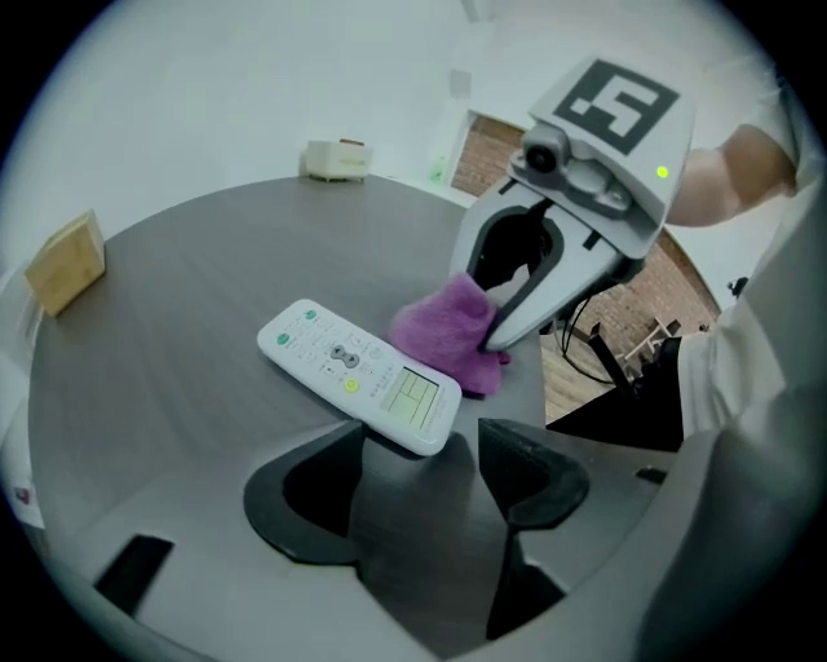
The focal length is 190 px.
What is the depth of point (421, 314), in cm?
10.6
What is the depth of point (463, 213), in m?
0.649
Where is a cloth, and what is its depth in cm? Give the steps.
Pixel: (445, 334)
Edges: (436, 368), (485, 293)
Span in pixels = √((485 - 436)² + (368 - 293)²) = 90 px
Actual span ≈ 5.1 cm
Depth = focal length · actual span / span in pixels = 190 · 5.1 / 90 = 10.8 cm
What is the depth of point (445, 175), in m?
1.421
